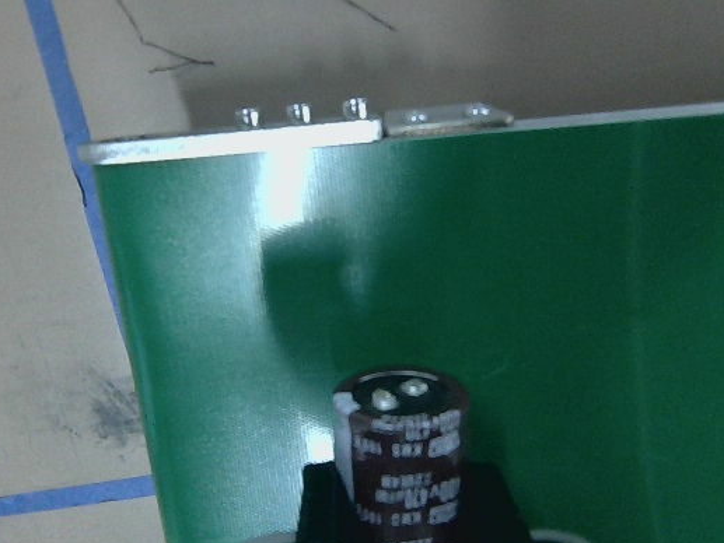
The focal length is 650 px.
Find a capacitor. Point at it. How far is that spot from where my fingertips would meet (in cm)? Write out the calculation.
Where the fingertips would meet: pixel (399, 503), depth: about 16.0 cm
Capacitor: pixel (399, 416), depth: about 13.8 cm
Forward = object depth - fingertip depth = 13.8 - 16.0 = -2.2 cm
Right of the fingertips: about -0.2 cm
Down from the fingertips: about -2.7 cm
Total distance = sqrt(forward^2 + right^2 + down^2) = sqrt((-2.2)^2 + (-0.2)^2 + (-2.7)^2) = 3.5 cm
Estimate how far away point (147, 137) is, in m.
0.167
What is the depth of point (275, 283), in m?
0.178
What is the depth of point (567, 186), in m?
0.166
